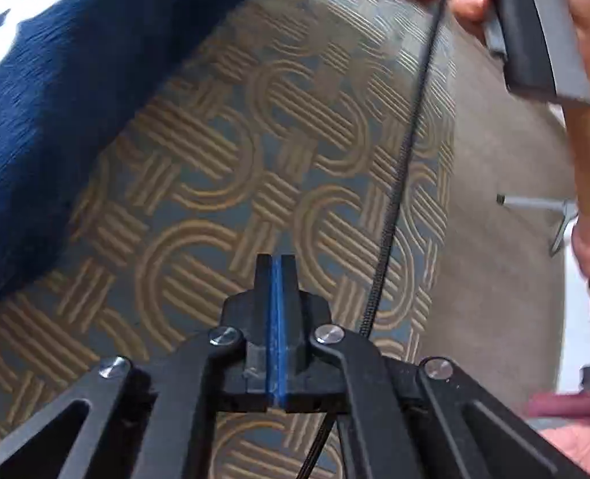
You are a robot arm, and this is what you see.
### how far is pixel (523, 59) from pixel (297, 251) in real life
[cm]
About 13.9 cm

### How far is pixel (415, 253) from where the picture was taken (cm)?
About 22.0 cm

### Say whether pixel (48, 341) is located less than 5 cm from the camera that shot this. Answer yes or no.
No

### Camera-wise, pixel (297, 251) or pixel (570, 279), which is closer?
Pixel (297, 251)

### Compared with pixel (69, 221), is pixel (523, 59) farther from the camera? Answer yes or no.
No

